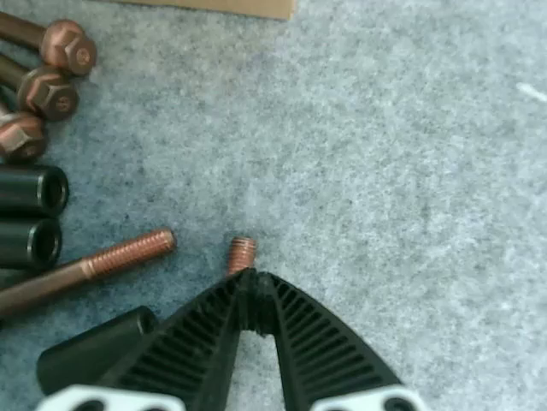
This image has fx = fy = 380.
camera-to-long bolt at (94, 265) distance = 13.0 centimetres
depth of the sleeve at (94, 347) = 11.9 centimetres
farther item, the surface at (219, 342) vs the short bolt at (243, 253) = The short bolt at (243, 253)
